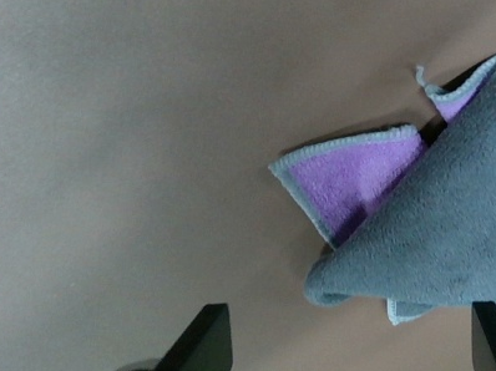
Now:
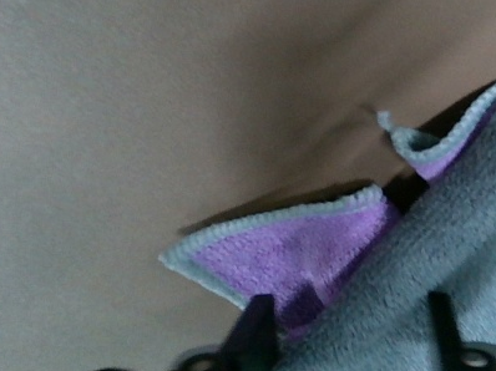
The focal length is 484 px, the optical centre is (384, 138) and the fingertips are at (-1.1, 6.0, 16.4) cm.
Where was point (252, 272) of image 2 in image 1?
[324, 189]
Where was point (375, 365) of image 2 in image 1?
[409, 256]
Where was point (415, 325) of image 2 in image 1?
[439, 229]
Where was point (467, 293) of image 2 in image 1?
[476, 207]
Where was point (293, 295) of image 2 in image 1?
[349, 214]
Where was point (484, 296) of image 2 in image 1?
[488, 211]
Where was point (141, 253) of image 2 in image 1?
[257, 165]
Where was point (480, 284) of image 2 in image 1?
[485, 201]
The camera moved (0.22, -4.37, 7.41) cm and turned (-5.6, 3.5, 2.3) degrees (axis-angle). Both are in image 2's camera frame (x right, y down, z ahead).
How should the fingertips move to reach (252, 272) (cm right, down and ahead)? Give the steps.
Match in image 1: (324, 189)
Lens distortion: small
With the camera's turn undone = (324, 189) rotated by (5.6, -3.5, -2.3) degrees = (295, 145)
Parallax in y = 145 - 272 = -127 px
Pixels from centre = 145 - 138 = 7 px
Depth = (focal length * move down - pixels from centre * move ahead) / parallax = (484 * (-4.37) - 7 * 7.41) / (-127) = (-2115.08 - 51.87) / (-127) = -2166.95 / (-127) = 17.1 cm
Right of the camera = (x - centre x) * depth / focal length = (252 - 384) * 17.1 / 484 = -4.7 cm
Down from the camera = (y - centre y) * depth / focal length = (272 - 138) * 17.1 / 484 = 4.7 cm
From the fingertips = (right, down, depth) - fingertips = (-4.7, 4.7, 17.1) - (-1.1, 6.0, 16.4) = (-3.6, -1.3, 0.7) cm
Between the fingers? maybe
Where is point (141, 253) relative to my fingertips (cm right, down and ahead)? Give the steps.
Match in image 1: (257, 165)
Lens distortion: small
With the camera's turn undone = (257, 165) rotated by (5.6, -3.5, -2.3) degrees = (225, 123)
Parallax in y = 123 - 253 = -130 px
Pixels from centre = 123 - 138 = -15 px
Depth = (focal length * move down - pixels from centre * move ahead) / parallax = (484 * (-4.37) - (-15) * 7.41) / (-130) = (-2115.08 - (-111.15)) / (-130) = -2003.93 / (-130) = 15.4 cm
Right of the camera = (x - centre x) * depth / focal length = (141 - 384) * 15.4 / 484 = -7.7 cm
Down from the camera = (y - centre y) * depth / focal length = (253 - 138) * 15.4 / 484 = 3.7 cm
From the fingertips = (right, down, depth) - fingertips = (-7.7, 3.7, 15.4) - (-1.1, 6.0, 16.4) = (-6.6, -2.3, -1.0) cm
Between the fingers? no
